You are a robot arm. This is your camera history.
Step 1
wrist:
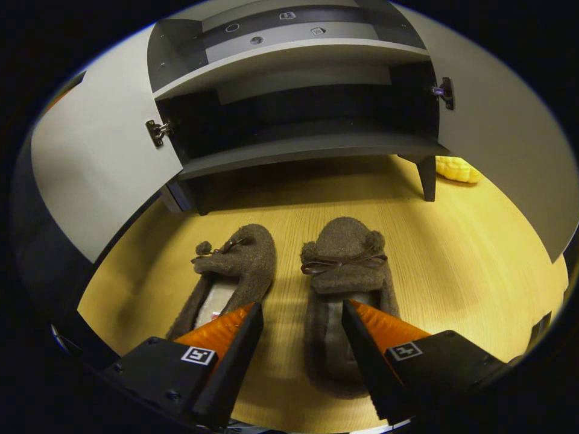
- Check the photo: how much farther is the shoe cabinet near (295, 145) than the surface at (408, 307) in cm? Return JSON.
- {"result_cm": 11.9}
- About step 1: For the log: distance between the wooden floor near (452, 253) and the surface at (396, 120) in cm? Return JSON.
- {"result_cm": 34.7}
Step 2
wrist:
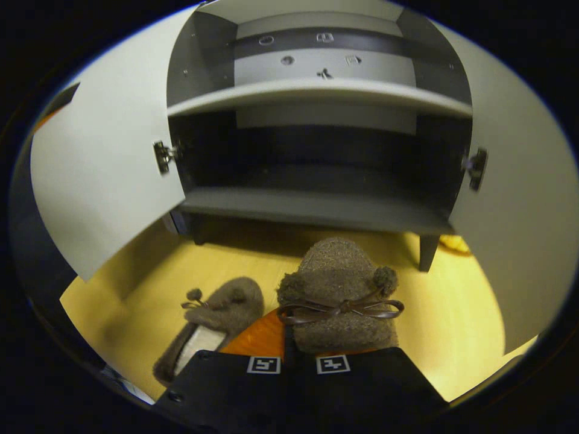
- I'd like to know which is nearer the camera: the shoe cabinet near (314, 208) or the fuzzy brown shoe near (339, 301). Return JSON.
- {"result": "fuzzy brown shoe"}
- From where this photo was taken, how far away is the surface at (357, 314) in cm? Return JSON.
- {"result_cm": 10.5}
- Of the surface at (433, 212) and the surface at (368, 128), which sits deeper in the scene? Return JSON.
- {"result": "surface at (368, 128)"}
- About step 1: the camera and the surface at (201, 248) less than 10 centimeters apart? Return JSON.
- {"result": false}
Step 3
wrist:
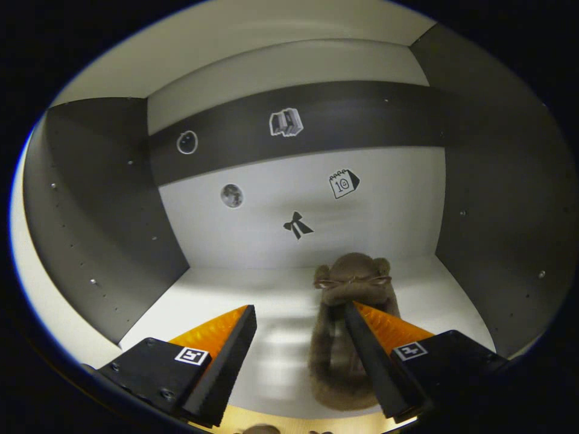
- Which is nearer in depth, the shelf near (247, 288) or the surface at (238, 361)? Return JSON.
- {"result": "surface at (238, 361)"}
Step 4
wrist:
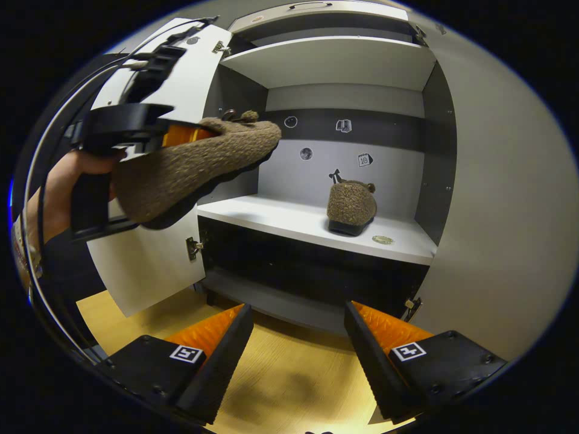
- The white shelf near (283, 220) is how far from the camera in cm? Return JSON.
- {"result_cm": 36.4}
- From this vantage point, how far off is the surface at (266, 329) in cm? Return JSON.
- {"result_cm": 40.2}
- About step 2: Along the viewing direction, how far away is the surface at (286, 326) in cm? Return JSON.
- {"result_cm": 10.9}
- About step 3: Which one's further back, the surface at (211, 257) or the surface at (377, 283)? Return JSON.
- {"result": "surface at (211, 257)"}
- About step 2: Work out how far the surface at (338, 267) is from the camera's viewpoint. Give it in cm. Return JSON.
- {"result_cm": 15.0}
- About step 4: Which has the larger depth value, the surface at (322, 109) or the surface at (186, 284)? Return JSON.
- {"result": "surface at (322, 109)"}
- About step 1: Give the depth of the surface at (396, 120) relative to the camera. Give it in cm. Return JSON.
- {"result_cm": 34.0}
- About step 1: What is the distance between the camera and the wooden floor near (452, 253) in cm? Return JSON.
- {"result_cm": 18.8}
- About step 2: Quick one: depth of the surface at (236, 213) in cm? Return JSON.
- {"result_cm": 27.8}
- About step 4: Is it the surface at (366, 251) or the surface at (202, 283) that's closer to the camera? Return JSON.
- {"result": "surface at (366, 251)"}
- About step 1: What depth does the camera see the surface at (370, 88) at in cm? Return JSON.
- {"result_cm": 35.9}
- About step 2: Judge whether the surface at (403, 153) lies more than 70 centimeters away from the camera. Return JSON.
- {"result": false}
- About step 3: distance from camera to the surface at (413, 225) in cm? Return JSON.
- {"result_cm": 25.8}
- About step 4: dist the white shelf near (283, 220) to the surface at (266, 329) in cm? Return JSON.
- {"result_cm": 32.0}
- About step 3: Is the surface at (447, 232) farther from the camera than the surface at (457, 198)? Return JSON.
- {"result": true}
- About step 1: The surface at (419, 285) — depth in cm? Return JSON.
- {"result_cm": 17.4}
